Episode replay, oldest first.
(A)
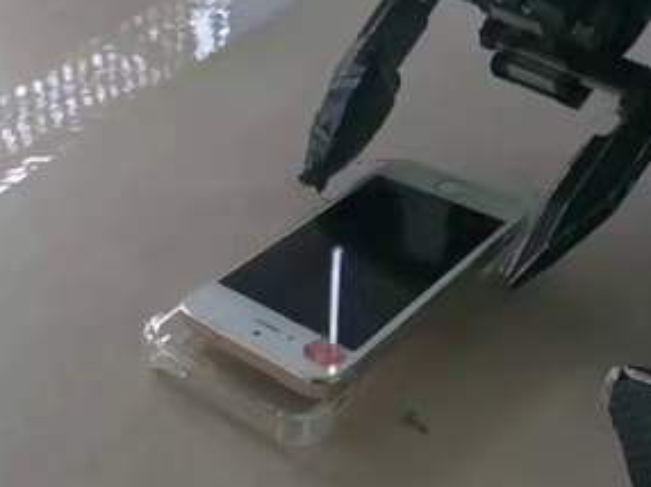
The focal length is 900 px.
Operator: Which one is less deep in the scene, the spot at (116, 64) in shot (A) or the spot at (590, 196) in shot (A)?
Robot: The spot at (590, 196) in shot (A) is nearer the lens.
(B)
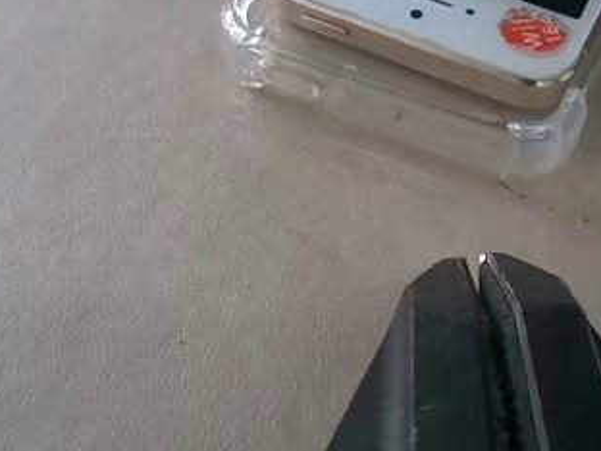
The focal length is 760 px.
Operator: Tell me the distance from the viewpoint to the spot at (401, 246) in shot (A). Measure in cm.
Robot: Roughly 29.2 centimetres from the viewpoint.
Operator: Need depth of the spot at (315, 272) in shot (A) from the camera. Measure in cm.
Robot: 27.8 centimetres.
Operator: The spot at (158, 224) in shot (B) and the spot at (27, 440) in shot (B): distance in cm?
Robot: Approximately 3.5 centimetres.
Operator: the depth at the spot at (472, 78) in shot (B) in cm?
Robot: Roughly 11.7 centimetres.
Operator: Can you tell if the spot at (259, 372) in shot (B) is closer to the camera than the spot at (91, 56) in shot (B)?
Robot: Yes
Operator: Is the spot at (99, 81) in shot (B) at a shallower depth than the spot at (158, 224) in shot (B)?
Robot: No
